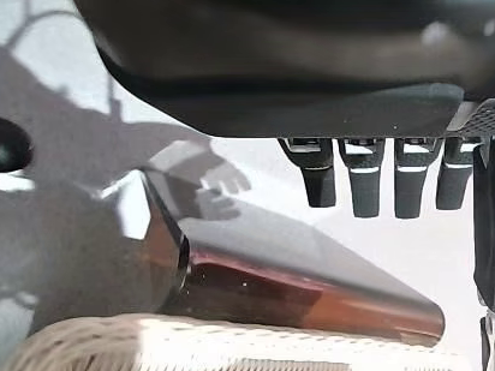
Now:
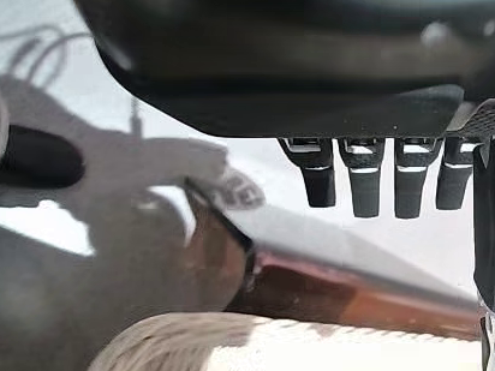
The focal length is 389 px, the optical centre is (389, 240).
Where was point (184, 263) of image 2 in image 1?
[139, 256]
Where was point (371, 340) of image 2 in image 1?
[311, 343]
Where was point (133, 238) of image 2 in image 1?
[85, 229]
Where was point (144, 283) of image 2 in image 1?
[96, 276]
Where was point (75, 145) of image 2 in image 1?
[21, 131]
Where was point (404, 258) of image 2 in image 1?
[371, 255]
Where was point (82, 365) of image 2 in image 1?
hidden
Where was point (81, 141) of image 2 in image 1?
[28, 126]
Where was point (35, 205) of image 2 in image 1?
out of view
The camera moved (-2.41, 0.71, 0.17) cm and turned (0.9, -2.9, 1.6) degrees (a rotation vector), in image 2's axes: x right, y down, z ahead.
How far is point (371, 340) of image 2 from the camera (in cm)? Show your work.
Same point in image 1: (311, 343)
Lens distortion: small
With the camera's turn undone = (311, 343) rotated by (-0.9, 2.9, -1.6) degrees = (334, 351)
Shift in x = 334 - 371 = -37 px
Pixels from centre = 334 - 389 = -55 px
Depth = (focal length * move right - pixels from centre * move ahead) / shift = (389 * (-2.41) - (-55) * 0.17) / (-37) = (-937.49 - (-9.35)) / (-37) = -928.14 / (-37) = 25.1 cm
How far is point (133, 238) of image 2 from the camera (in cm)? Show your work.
Same point in image 1: (85, 229)
Lens distortion: small
With the camera's turn undone = (85, 229) rotated by (-0.9, 2.9, -1.6) degrees = (115, 243)
Shift in x = 115 - 133 = -18 px
Pixels from centre = 115 - 389 = -274 px
Depth = (focal length * move right - pixels from centre * move ahead) / shift = (389 * (-2.41) - (-274) * 0.17) / (-18) = (-937.49 - (-46.58)) / (-18) = -890.91 / (-18) = 49.5 cm
